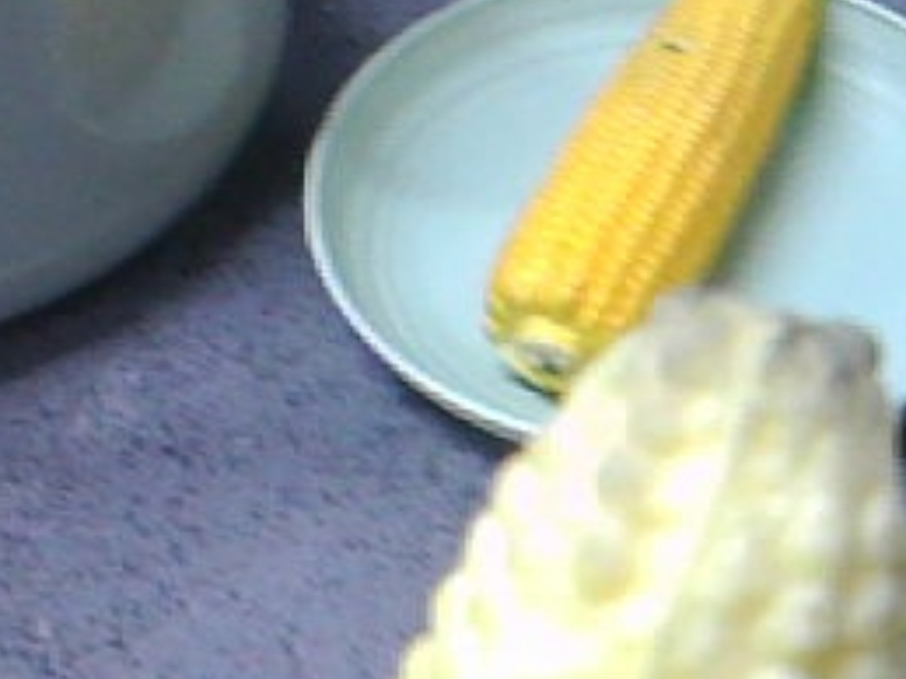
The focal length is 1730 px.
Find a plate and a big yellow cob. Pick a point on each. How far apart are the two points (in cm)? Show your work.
Plate: at (897, 215), depth: about 48.2 cm
Big yellow cob: at (631, 215), depth: about 45.1 cm
Gap in the image plane: about 7.6 cm
Depth gap = 48.2 - 45.1 = 3.1 cm
Distance = sqrt(gap in the image plane^2 + depth gap^2) = sqrt(7.6^2 + 3.1^2) = 8.2 cm
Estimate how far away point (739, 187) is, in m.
0.471
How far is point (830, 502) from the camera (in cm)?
8.4
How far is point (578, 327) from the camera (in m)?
0.453
